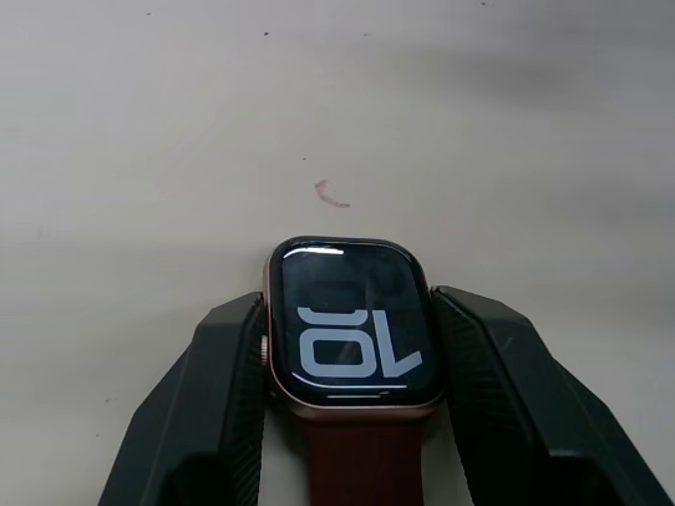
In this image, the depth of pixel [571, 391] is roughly 7 cm.
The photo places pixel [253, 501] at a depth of 8 cm.
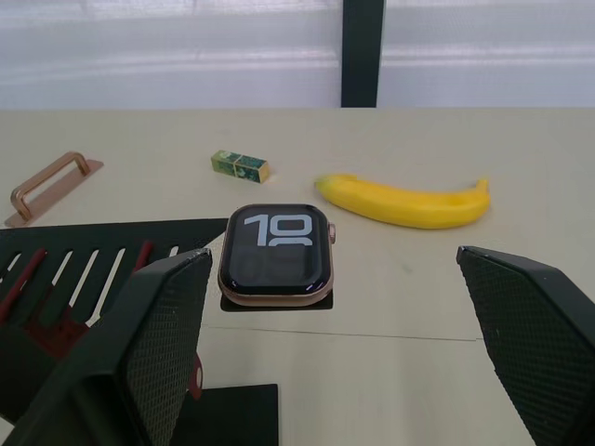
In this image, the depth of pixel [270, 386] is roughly 26 cm.
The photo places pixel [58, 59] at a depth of 74 cm.
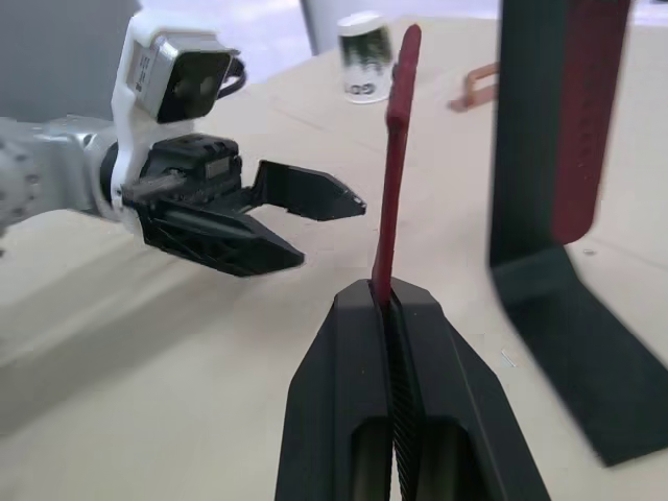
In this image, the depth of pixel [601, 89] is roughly 15 cm.
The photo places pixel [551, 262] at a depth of 23 cm.
